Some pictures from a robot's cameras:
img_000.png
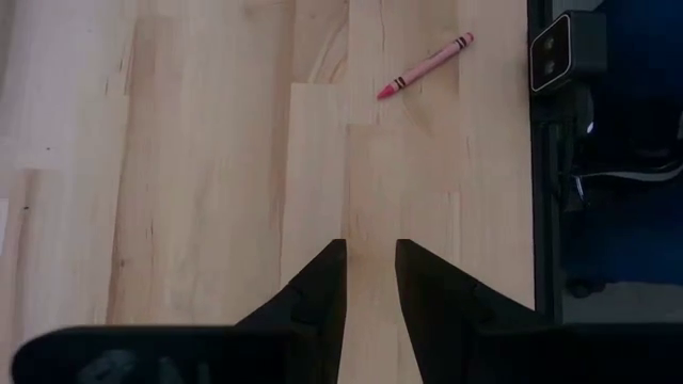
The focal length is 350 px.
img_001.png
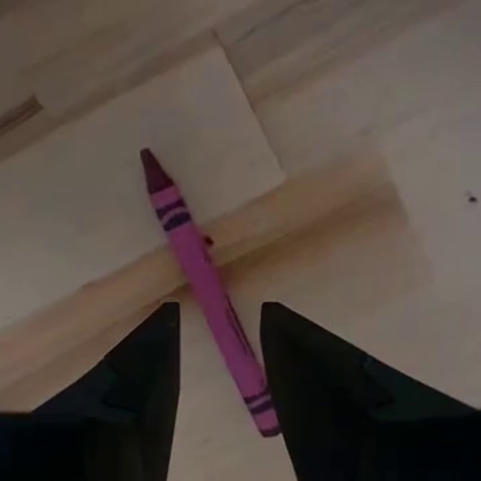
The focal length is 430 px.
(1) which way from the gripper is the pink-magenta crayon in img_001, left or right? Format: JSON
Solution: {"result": "left"}
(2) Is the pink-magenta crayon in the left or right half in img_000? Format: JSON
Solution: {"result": "right"}
